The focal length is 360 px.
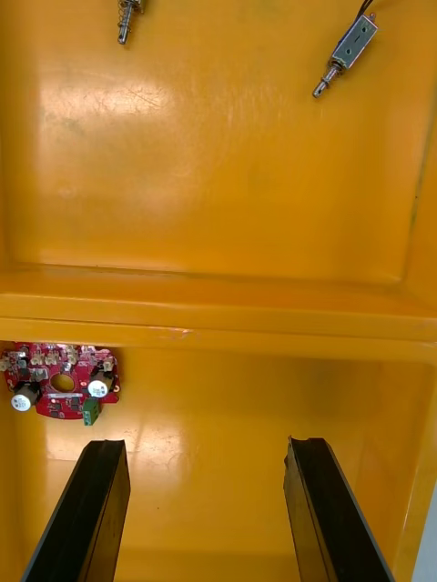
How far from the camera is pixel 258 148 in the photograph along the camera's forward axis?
252 mm

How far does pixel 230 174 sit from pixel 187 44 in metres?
0.089

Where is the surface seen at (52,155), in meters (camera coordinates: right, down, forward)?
(-0.112, -0.090, 0.253)

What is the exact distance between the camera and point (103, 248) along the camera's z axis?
26.8 centimetres

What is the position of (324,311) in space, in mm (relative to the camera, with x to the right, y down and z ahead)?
(68, 17, 212)

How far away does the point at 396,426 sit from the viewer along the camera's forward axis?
0.258 metres

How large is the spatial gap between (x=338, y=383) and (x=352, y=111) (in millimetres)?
207

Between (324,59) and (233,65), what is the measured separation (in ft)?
0.201

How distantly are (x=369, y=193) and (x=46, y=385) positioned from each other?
0.288m

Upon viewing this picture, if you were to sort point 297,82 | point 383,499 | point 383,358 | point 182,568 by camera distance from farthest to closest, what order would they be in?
1. point 182,568
2. point 383,499
3. point 297,82
4. point 383,358

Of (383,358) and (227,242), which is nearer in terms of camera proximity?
(383,358)

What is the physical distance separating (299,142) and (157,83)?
0.347 feet

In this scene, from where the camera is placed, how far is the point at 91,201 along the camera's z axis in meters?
0.260

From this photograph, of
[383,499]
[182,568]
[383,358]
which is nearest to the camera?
[383,358]

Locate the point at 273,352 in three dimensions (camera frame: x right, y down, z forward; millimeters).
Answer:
(39, 43, 218)

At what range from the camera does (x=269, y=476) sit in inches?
12.32

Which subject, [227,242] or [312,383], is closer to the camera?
[227,242]

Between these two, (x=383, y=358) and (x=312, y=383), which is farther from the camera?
(x=312, y=383)

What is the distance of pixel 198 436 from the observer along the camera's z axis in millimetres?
304

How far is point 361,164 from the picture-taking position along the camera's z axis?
25.4 centimetres

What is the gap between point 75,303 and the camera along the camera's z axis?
0.211 m

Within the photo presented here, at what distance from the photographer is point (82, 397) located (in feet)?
0.947

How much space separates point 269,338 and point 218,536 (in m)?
0.233
